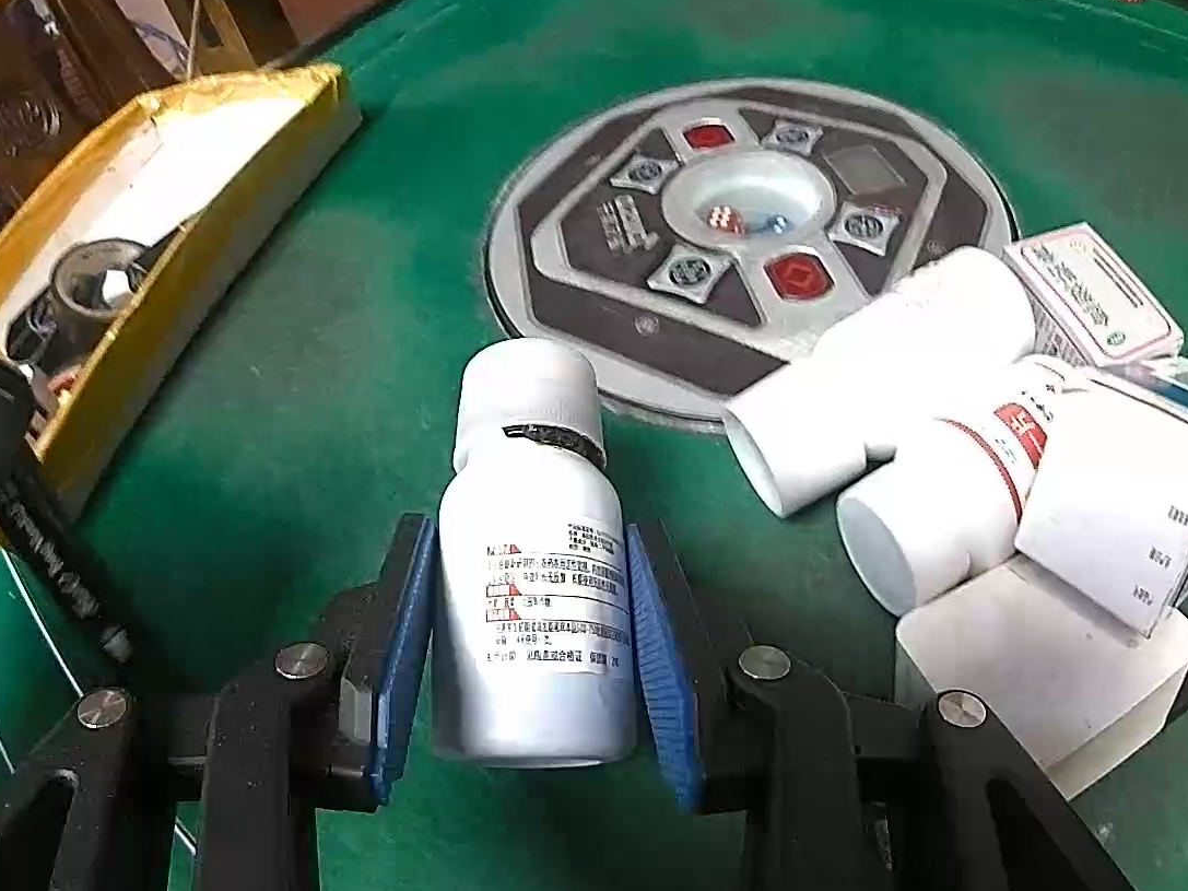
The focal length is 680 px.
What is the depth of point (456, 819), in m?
0.123
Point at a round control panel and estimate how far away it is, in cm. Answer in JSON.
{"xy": [744, 231], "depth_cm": 22.0}
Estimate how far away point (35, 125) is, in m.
0.660
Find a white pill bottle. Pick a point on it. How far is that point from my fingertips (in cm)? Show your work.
Where the fingertips would meet: at (533, 561), depth ≈ 12.9 cm
White pill bottle: at (531, 559), depth ≈ 10.1 cm
Ahead = object depth - fingertip depth = 10.1 - 12.9 = -2.8 cm
Right of the fingertips ≈ 0.0 cm
Down from the fingertips ≈ -0.8 cm
Straight-line distance = sqrt(ahead^2 + right^2 + down^2) = sqrt((-2.8)^2 + 0.0^2 + (-0.8)^2) = 2.9 cm
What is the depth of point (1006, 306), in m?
0.135
